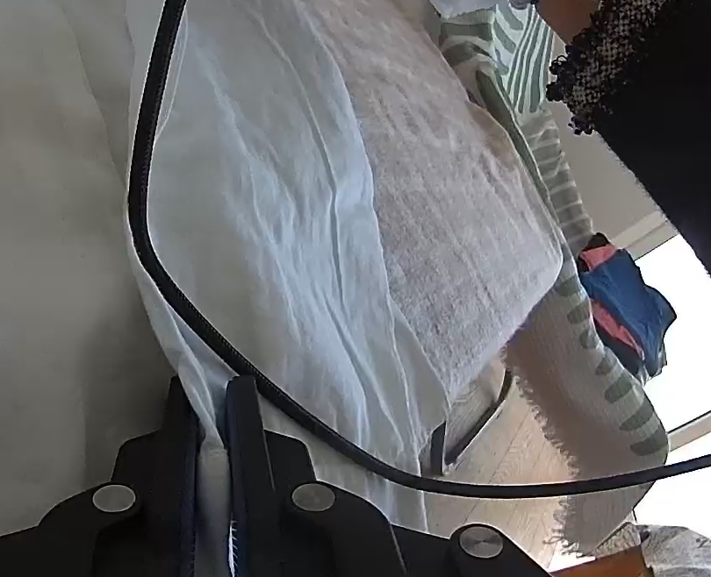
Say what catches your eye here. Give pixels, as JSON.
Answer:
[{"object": "green striped cloth", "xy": [556, 196]}, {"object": "black cable", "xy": [152, 106]}]

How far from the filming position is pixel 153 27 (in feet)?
0.527

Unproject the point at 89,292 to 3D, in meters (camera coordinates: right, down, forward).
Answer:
(-0.058, 0.001, 0.107)

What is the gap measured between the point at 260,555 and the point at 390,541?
0.74 inches

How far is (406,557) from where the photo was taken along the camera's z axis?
0.245 feet

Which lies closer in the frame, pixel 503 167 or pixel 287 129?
pixel 287 129

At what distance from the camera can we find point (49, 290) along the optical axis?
98 mm

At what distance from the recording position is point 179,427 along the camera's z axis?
0.317 ft

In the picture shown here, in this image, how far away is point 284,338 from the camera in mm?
147

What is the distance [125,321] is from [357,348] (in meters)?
0.085

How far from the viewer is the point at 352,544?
71 mm

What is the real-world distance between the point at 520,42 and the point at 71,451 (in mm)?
1067

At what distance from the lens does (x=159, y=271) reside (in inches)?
4.95

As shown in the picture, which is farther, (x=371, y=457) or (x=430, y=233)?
(x=430, y=233)

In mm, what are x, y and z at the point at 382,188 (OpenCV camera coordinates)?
(15, -51, 274)

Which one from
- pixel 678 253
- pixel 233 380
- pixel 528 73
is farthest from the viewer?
pixel 678 253

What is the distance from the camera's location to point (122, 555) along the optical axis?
0.215ft

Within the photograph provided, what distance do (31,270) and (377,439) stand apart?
0.375ft
